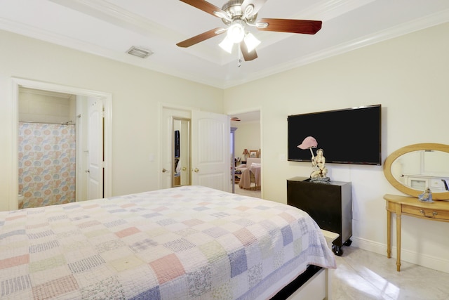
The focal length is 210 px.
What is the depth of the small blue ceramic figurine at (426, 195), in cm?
208.0
